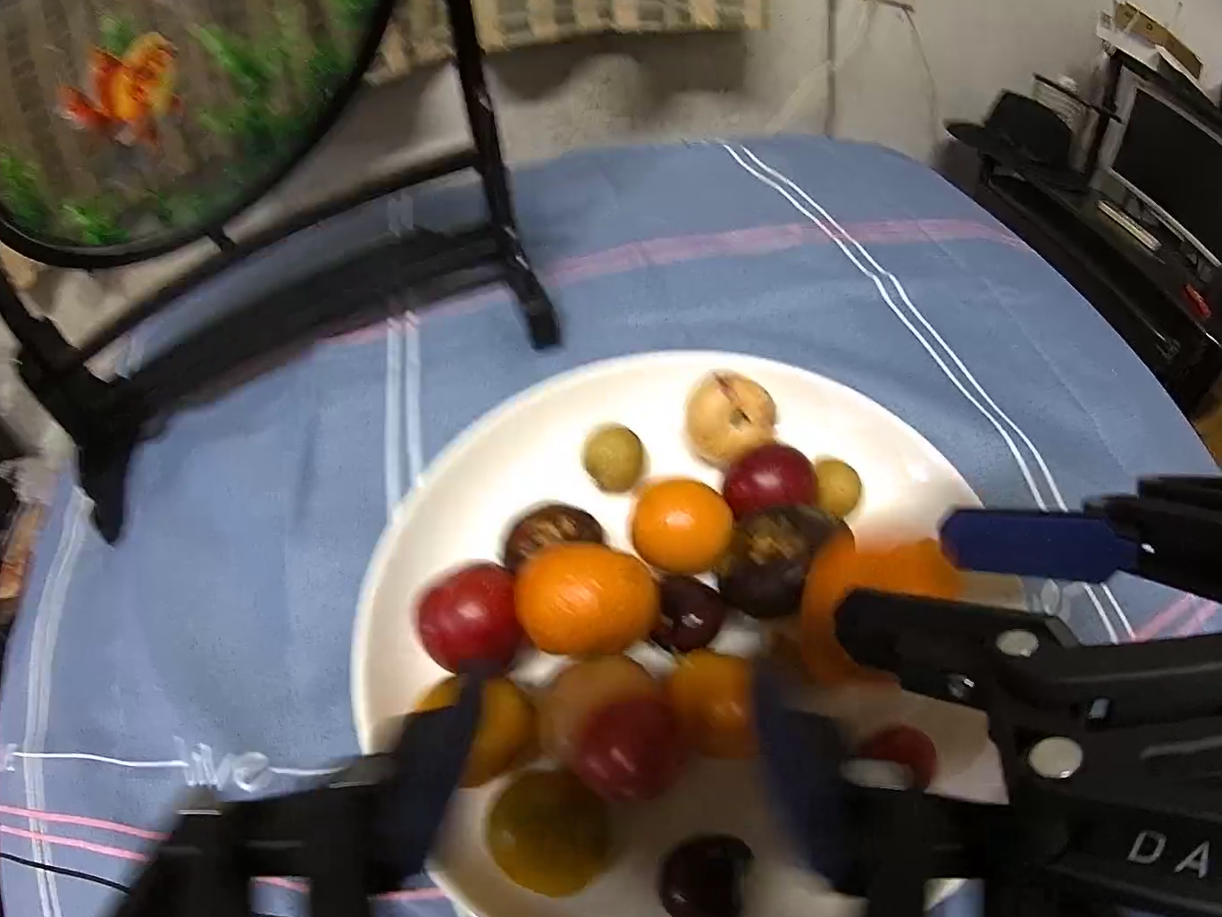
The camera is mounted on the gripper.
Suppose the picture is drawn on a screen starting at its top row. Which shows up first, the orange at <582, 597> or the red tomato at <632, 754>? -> The orange.
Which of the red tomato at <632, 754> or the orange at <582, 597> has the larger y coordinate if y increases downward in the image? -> The red tomato.
